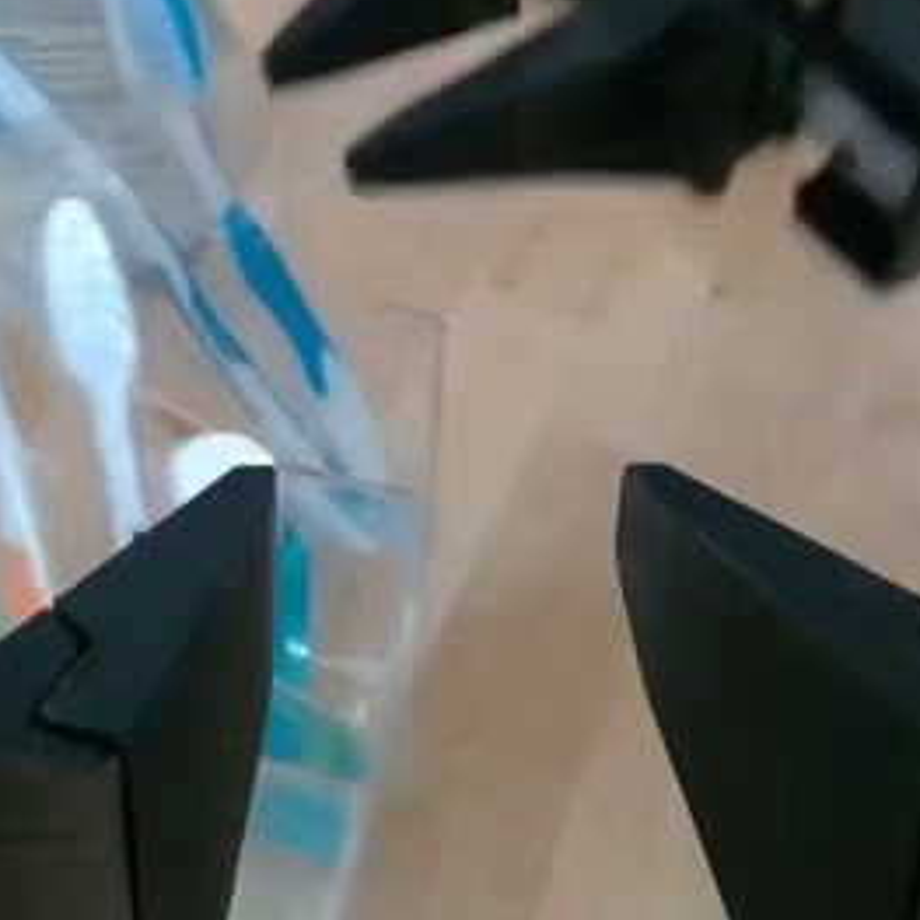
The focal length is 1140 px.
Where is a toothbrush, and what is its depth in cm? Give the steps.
Location: (85, 288)
Edges: (54, 205), (139, 468)
Apparent span = √((139 − 54)² + (468 − 205)²) = 276 px
Actual span ≈ 4.5 cm
Distance from the camera = focal length × actual span / apparent span = 1140 × 4.5 / 276 = 18.6 cm
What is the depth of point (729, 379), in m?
0.385
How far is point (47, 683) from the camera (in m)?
0.065
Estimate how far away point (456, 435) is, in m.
0.361
